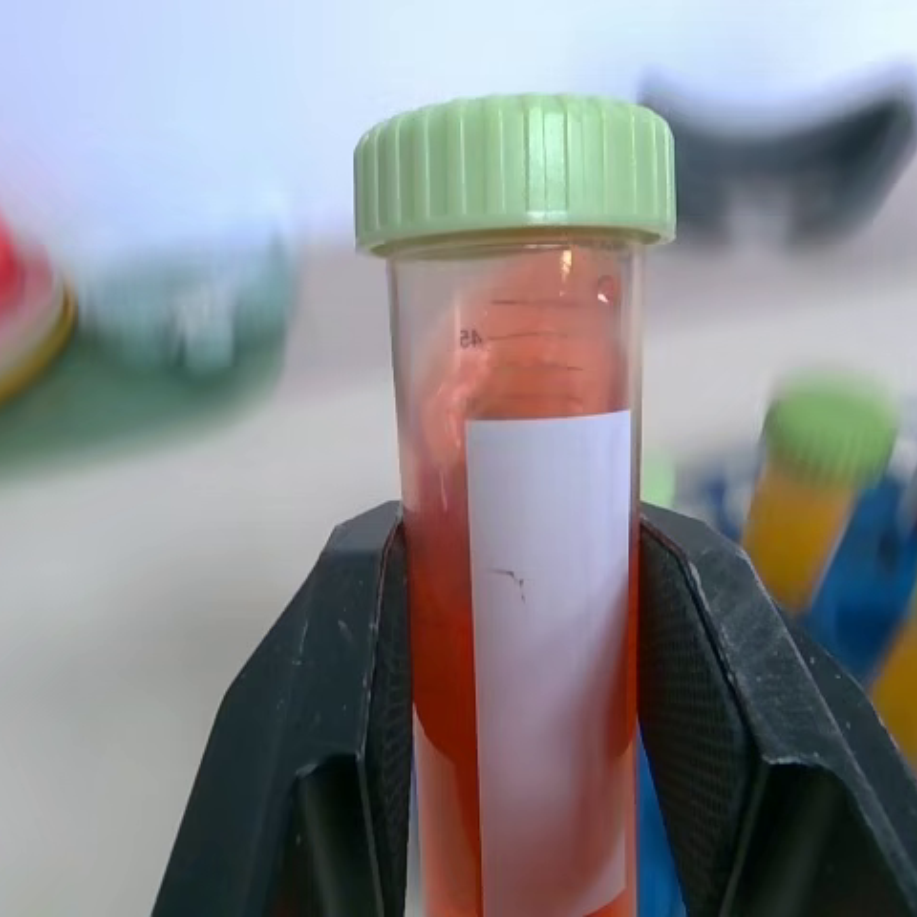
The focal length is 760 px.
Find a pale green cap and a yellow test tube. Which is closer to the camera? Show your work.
Pale green cap: at (493, 163), depth ≈ 6.8 cm
Yellow test tube: at (830, 425), depth ≈ 21.1 cm
Compare the depths: 6.8 < 21.1
Closer: pale green cap
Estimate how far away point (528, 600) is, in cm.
7.7
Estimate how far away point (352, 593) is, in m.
0.074
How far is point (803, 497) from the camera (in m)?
0.220
